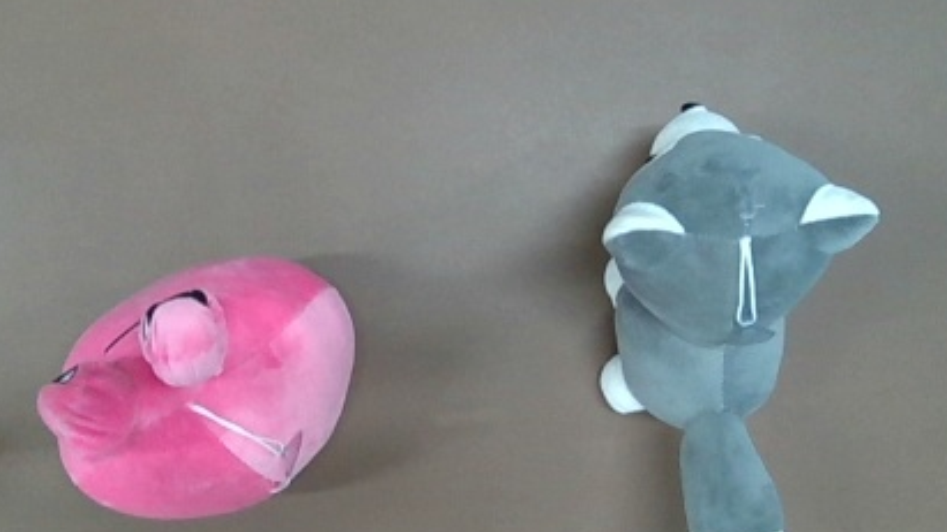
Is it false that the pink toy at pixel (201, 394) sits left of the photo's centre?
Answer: No
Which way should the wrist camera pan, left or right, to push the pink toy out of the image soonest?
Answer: Right
